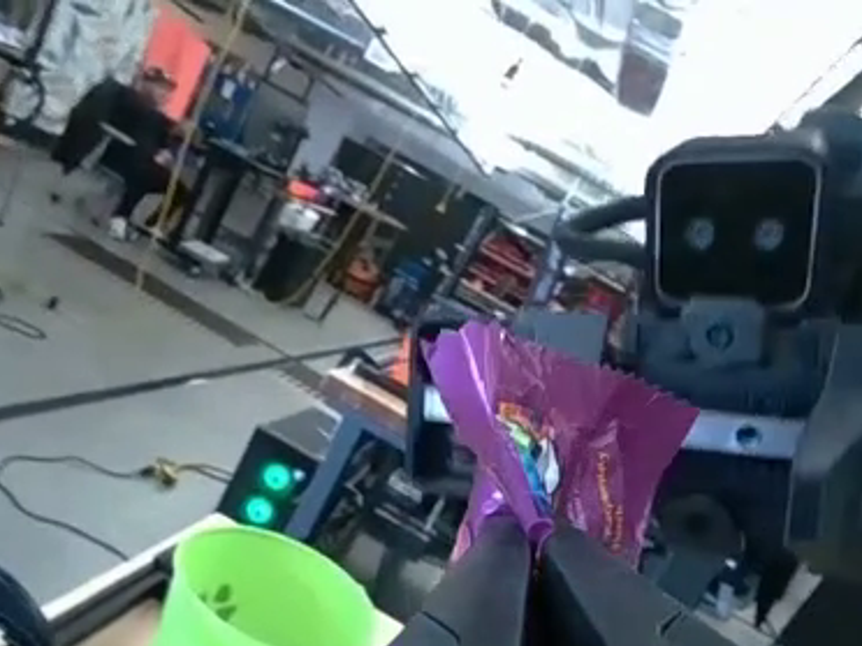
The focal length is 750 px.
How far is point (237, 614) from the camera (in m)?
0.570
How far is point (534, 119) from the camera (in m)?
5.110
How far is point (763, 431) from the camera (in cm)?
20.1
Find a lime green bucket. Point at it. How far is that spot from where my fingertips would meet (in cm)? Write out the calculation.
Where the fingertips would meet: at (533, 554), depth ≈ 11.0 cm
Lime green bucket: at (281, 626), depth ≈ 57.8 cm
Ahead = object depth − fingertip depth = 57.8 − 11.0 = 46.8 cm
Right of the fingertips ≈ -15.0 cm
Down from the fingertips ≈ 13.8 cm
Total distance = √(ahead² + right² + down²) = √(46.8² + (-15.0)² + 13.8²) = 51.0 cm
